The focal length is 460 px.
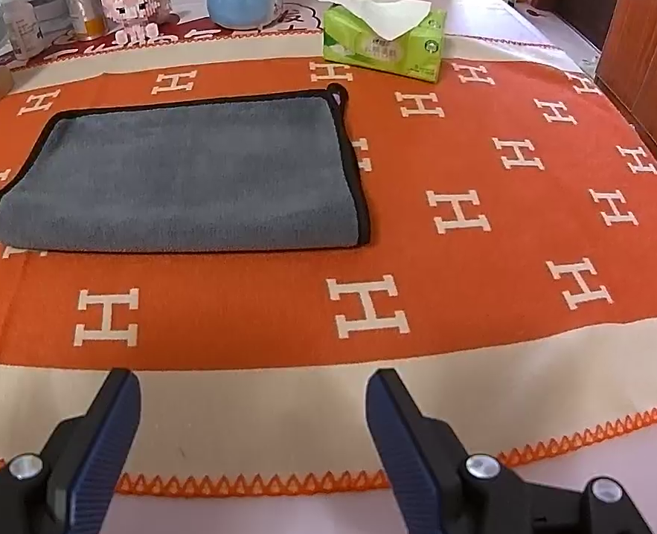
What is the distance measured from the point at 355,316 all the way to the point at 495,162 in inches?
8.47

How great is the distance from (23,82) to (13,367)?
433 millimetres

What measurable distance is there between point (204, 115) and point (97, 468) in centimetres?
37.6

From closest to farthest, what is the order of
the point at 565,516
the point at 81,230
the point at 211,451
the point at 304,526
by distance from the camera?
the point at 565,516 < the point at 304,526 < the point at 211,451 < the point at 81,230

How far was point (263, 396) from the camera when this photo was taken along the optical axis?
10.15 inches

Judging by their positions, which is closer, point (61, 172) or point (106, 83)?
point (61, 172)

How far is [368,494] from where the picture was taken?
0.227 m

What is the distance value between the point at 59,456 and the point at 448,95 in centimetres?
48.3

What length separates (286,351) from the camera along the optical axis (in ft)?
0.904

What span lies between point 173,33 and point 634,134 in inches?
24.41

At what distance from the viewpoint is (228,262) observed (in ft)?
1.026

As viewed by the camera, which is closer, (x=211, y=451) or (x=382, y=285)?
(x=211, y=451)

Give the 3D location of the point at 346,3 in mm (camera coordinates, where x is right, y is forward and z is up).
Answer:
(29, 426, 278)

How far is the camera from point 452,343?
0.286 m

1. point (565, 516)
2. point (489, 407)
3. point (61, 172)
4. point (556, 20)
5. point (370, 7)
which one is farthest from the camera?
point (556, 20)

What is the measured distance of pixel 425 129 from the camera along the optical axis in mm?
419

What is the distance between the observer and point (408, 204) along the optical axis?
35.7cm

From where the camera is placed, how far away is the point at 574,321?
299 mm

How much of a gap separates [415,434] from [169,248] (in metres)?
0.256

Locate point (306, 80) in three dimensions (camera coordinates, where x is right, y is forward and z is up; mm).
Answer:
(-19, 462, 200)

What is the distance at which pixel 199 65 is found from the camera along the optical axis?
48.1 centimetres

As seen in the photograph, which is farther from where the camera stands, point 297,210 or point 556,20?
point 556,20

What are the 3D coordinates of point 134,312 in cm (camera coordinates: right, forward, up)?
(-12.8, 28.3, -3.1)
